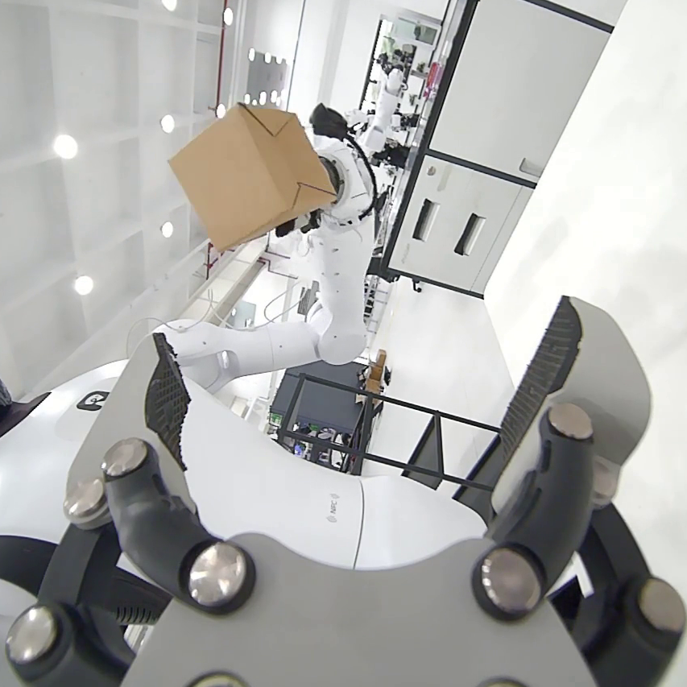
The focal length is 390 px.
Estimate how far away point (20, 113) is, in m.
3.453
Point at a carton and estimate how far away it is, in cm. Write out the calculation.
Position in the image: (244, 178)
Endpoints: (216, 120), (282, 223)
Size in pixels = sqrt((282 - 216)^2 + (223 - 120)^2) = 122 px
Actual size ≈ 8.3 cm
Distance from the camera = focal length * actual size / size in pixels = 390 * 8.3 / 122 = 26.5 cm
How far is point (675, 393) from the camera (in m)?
0.324
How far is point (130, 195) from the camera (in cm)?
488.5
